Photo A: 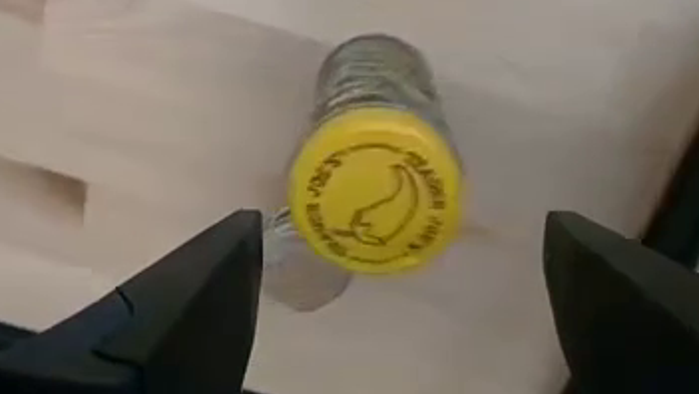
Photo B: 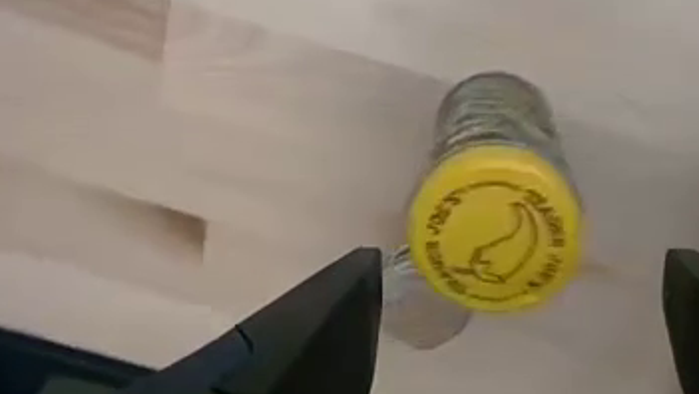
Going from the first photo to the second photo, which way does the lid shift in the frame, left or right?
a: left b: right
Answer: b
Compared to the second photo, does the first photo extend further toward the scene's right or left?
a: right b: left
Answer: a
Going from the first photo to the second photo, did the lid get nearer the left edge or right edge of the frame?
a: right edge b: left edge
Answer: a
